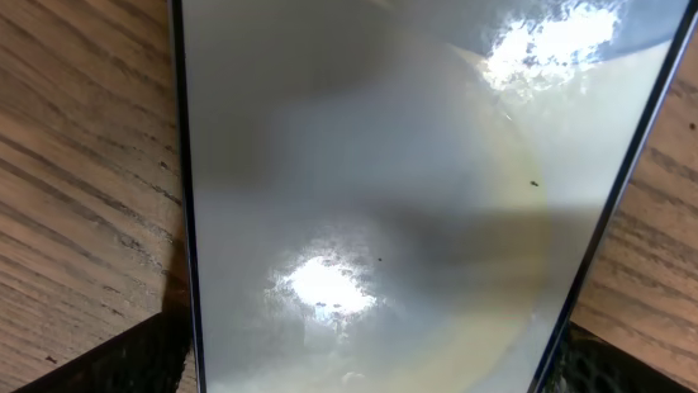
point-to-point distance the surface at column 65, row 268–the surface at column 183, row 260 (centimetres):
2.7
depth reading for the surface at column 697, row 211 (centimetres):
7.8
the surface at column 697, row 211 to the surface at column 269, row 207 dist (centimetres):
8.5
